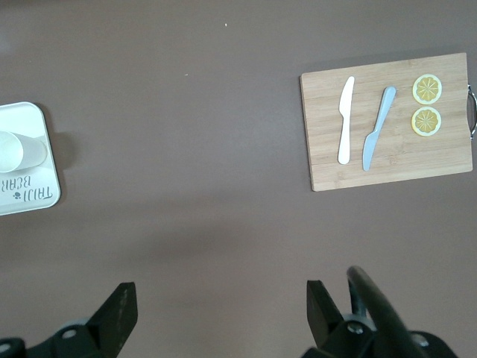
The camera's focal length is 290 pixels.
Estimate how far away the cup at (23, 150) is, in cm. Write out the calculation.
Actual size ≈ 6.1 cm
Opposite edges: (23, 136), (23, 168)
Size in the image = 168 - 136 = 32 px
Depth = focal length * actual size / size in the image = 290 * 6.1 / 32 = 55.3 cm
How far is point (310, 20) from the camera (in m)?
0.576
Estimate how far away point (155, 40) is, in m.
0.581
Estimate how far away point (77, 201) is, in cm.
60.9
